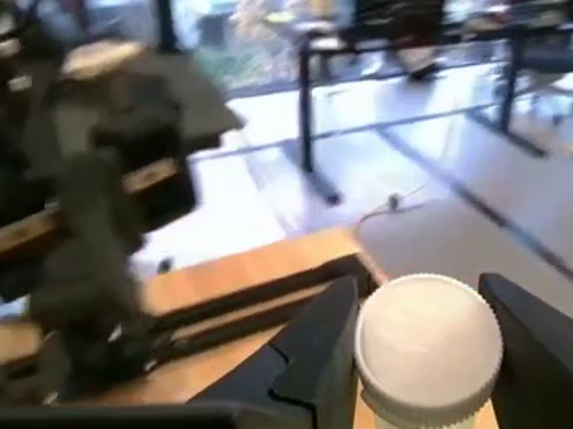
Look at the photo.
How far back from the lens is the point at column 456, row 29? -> 235cm
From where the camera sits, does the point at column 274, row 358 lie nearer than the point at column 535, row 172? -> Yep
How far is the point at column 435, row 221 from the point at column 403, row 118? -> 127cm
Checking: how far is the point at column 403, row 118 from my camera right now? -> 346cm
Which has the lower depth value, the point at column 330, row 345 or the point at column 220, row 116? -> The point at column 330, row 345
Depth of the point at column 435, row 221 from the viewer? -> 241cm
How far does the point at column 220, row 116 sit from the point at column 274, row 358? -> 98cm
